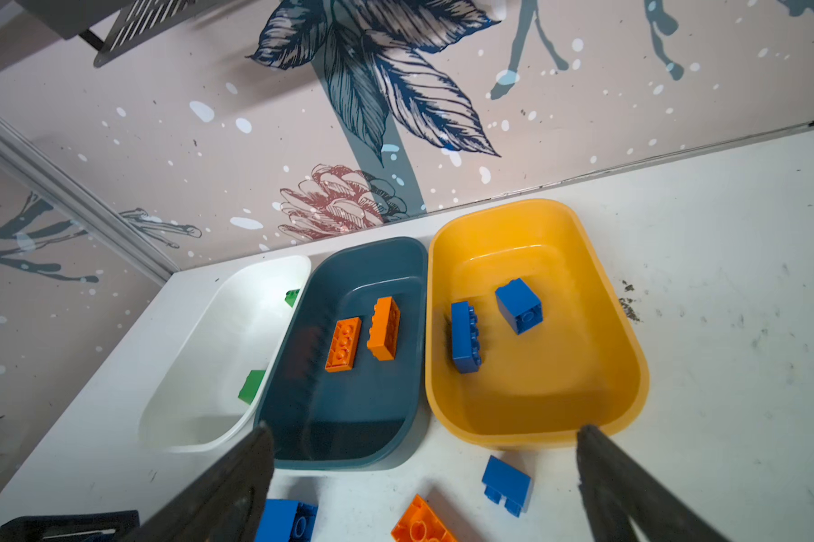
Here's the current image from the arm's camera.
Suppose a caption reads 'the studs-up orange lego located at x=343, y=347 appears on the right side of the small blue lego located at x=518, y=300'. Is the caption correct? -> no
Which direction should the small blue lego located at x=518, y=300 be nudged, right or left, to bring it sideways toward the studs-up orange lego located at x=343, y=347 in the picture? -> left
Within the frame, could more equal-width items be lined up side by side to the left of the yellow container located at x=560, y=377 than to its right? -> yes
